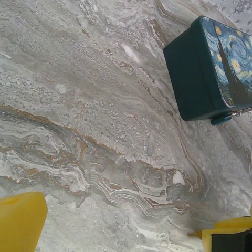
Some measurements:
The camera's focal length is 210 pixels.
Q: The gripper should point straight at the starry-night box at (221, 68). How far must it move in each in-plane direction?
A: 95 millimetres right, then 25 millimetres up
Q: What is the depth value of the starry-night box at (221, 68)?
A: 265 millimetres
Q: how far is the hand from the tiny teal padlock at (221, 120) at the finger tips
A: 275 millimetres
